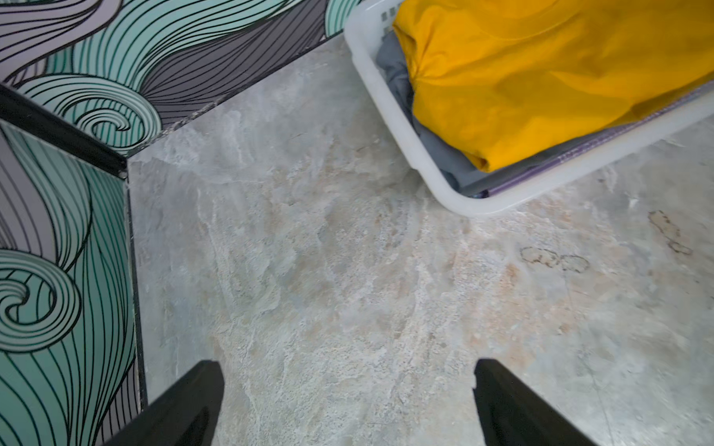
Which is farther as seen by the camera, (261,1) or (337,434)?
(261,1)

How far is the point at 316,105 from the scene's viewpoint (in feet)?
1.30

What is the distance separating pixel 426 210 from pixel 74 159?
1.828ft

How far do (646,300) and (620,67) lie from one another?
0.20 m

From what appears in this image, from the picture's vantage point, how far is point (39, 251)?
1.053 feet

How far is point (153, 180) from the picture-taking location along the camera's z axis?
0.42 m

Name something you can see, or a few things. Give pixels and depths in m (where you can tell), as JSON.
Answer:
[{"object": "grey t-shirt", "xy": [399, 73], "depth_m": 0.302}, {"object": "lavender t-shirt", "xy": [521, 177]}]

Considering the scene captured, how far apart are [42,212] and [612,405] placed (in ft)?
2.20

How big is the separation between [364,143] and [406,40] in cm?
11.9

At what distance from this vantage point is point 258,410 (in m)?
0.28

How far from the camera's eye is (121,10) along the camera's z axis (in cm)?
33.4

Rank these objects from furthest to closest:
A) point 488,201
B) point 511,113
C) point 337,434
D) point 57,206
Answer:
point 57,206, point 337,434, point 511,113, point 488,201

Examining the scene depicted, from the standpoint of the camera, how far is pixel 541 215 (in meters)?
0.29

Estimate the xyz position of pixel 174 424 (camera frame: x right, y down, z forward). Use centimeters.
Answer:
(-4.9, 5.0, 6.8)

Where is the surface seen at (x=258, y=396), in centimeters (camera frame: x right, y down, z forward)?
(-10.8, 17.8, 28.6)

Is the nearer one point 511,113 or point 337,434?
point 511,113

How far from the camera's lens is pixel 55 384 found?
0.29m

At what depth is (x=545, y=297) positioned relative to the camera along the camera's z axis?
262mm
